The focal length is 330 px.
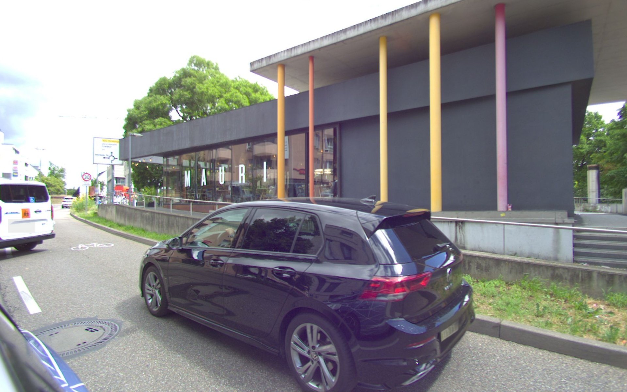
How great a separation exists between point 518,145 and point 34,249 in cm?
1367

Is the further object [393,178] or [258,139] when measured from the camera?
[258,139]

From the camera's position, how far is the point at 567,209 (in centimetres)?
778

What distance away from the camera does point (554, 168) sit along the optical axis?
8085 mm

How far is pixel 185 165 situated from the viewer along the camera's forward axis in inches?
1640

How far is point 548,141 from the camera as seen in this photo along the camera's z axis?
26.8 feet

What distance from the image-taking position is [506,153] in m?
8.27

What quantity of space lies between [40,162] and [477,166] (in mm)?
58686

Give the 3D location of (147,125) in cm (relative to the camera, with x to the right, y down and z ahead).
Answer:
(-1745, -733, 3526)

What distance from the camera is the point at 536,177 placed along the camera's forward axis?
8.30 meters

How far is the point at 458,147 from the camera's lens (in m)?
9.50

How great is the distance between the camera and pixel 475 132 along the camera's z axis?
921cm

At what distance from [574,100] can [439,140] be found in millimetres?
3138

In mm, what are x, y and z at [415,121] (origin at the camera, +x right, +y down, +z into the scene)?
(3387, -2258, 10311)

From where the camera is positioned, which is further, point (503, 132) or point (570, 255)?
point (503, 132)

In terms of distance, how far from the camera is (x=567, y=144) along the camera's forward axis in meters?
7.92

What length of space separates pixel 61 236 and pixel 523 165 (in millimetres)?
12729

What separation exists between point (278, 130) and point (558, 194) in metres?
8.82

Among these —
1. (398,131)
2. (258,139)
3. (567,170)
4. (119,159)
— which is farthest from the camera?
(119,159)

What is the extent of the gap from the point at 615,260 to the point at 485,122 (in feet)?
14.1

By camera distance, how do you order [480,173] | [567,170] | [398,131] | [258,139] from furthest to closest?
[258,139]
[398,131]
[480,173]
[567,170]

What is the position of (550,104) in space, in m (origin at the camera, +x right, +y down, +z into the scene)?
(6.05, -2.21, 8.14)

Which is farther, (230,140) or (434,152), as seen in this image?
(230,140)
